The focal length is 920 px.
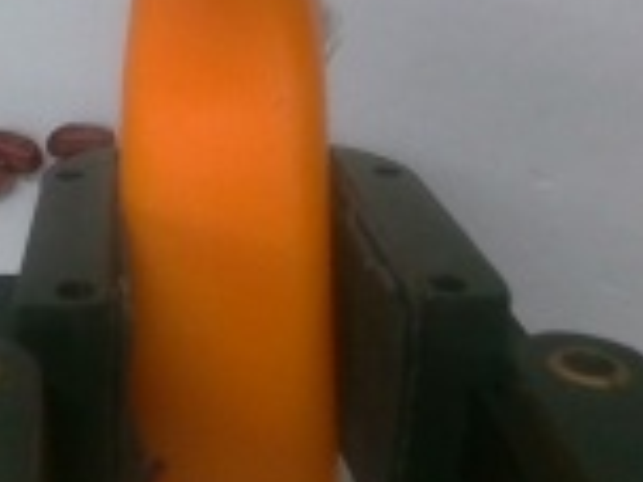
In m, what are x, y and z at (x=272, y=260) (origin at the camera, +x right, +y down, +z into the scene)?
(-0.005, 0.002, 0.088)

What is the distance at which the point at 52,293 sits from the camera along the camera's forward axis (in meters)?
0.076

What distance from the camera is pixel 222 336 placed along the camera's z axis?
0.088 metres

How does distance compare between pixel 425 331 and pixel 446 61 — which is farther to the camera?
pixel 446 61

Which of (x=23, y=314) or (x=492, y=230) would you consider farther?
(x=492, y=230)

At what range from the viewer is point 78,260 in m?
0.082

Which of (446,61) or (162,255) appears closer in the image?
(162,255)

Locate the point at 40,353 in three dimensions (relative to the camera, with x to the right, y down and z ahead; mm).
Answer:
(-24, 10, 75)

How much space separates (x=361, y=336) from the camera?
0.089 meters

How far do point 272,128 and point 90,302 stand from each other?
2.4cm

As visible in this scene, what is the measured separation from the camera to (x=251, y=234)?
0.087m

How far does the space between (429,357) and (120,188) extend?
3.5cm

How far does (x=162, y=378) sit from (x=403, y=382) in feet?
0.075

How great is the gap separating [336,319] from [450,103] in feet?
0.357

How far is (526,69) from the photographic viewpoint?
196 millimetres

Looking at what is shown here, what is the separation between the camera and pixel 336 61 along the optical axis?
0.200 m

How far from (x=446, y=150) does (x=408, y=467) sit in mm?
116

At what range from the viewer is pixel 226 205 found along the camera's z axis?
0.086m

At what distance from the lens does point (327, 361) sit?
0.093 m

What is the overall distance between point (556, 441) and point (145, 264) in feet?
0.129

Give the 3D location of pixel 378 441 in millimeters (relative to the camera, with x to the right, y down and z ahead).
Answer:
(5, 18, 86)
